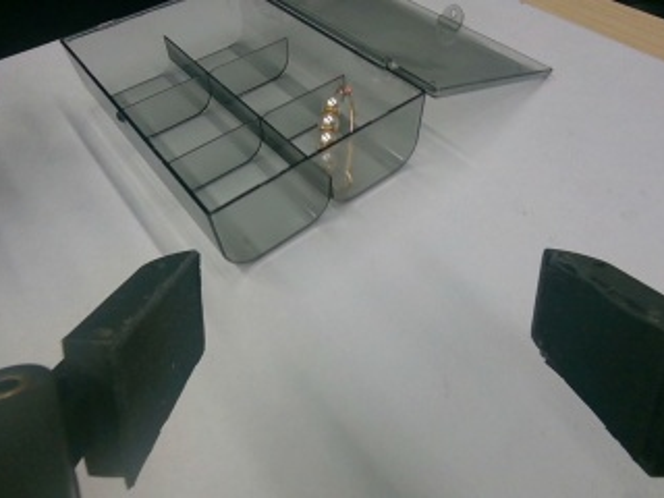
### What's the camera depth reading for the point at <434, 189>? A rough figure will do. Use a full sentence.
The point at <434, 189> appears at a camera distance of 9 in.

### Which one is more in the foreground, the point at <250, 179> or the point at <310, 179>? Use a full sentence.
Measured from the camera, the closer of the point at <250, 179> and the point at <310, 179> is the point at <310, 179>.

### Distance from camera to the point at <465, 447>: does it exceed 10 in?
no

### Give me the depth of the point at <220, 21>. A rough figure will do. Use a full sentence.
The point at <220, 21> lies at roughly 12 in from the camera.

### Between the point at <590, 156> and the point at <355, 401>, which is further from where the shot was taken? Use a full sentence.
In this photo, of the point at <355, 401> and the point at <590, 156>, the more distant one is the point at <590, 156>.

